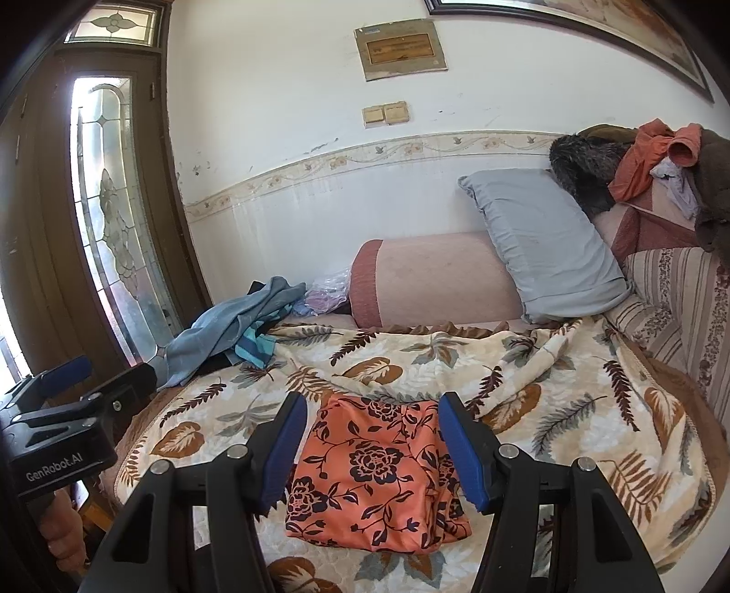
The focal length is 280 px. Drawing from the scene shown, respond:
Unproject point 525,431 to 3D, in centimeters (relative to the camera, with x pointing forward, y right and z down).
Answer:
(39.1, 26.1, 18.4)

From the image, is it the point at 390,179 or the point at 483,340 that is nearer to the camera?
the point at 483,340

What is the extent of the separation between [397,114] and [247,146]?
0.673m

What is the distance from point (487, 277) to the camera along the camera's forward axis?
76.7cm

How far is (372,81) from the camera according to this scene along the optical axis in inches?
31.29

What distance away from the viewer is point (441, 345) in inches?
26.19

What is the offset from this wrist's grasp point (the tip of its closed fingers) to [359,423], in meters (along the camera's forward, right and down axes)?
(0.309, -0.018, 0.130)

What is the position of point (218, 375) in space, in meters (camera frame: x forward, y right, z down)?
(0.725, -0.440, 0.157)

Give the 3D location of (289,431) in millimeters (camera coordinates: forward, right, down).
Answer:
(101, -31, 43)

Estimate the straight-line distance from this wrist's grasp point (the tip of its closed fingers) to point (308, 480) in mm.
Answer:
290

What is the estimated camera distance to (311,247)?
116.9 centimetres

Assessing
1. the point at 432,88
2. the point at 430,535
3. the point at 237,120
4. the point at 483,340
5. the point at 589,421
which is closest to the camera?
the point at 430,535

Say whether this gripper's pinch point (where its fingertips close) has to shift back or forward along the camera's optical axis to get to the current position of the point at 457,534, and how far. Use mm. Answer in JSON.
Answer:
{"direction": "forward", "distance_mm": 123}

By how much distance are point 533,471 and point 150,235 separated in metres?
1.418

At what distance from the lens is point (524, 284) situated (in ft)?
2.120

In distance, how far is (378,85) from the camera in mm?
799

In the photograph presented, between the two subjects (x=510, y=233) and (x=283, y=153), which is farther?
(x=283, y=153)

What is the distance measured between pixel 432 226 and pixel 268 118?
86.4 cm

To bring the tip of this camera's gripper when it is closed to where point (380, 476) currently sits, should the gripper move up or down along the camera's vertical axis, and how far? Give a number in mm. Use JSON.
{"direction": "down", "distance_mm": 170}

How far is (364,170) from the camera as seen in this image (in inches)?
38.46

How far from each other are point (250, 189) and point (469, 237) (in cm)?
96.1

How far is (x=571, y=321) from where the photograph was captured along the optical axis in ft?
1.965

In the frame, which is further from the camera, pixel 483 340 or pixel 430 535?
pixel 483 340

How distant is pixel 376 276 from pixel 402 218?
0.332 m

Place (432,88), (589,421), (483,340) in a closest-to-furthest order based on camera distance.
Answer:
(589,421) → (483,340) → (432,88)

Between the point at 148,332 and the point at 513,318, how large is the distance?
140.6 cm

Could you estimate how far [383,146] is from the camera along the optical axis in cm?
91.8
